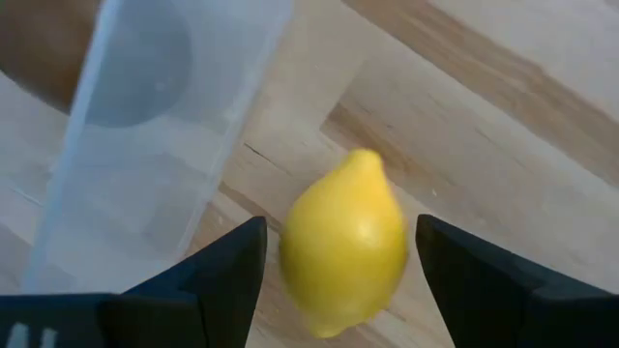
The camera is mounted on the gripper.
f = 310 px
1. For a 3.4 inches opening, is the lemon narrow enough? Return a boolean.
True
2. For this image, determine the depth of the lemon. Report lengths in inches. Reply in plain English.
Looks like 3.7 inches.
